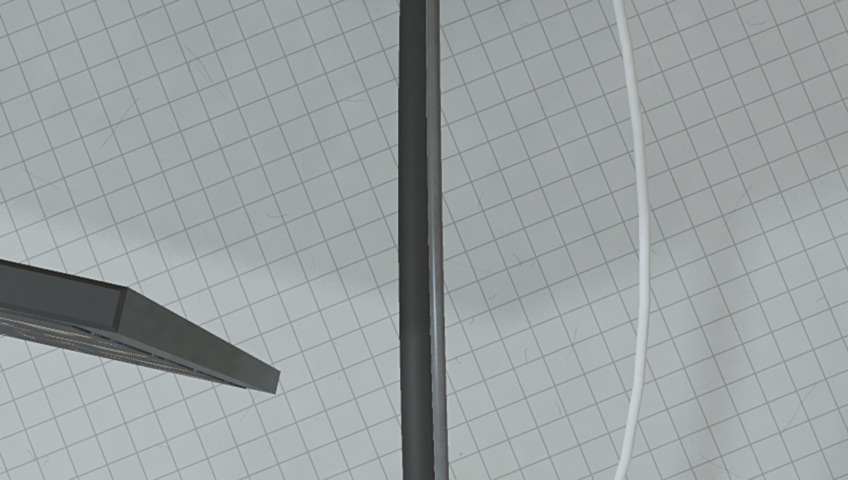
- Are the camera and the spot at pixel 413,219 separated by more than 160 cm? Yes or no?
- no
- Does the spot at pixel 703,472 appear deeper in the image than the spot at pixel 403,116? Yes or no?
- yes
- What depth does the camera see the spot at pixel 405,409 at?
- 67.3 cm
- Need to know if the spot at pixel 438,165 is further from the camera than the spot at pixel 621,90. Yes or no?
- no
